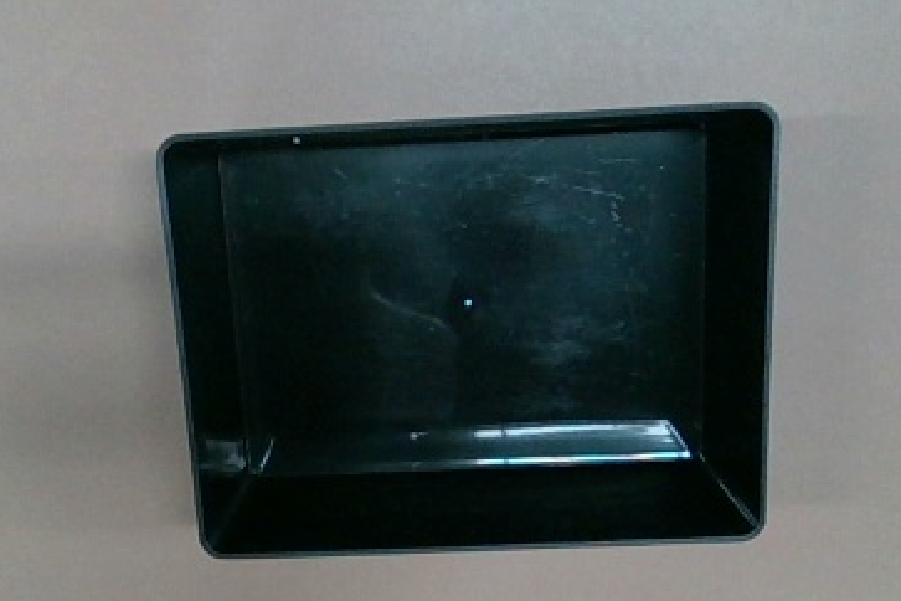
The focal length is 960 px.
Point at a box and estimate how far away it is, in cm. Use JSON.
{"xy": [467, 331], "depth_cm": 62.5}
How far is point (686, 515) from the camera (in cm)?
56.3
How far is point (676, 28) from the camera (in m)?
0.57
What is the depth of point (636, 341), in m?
0.62
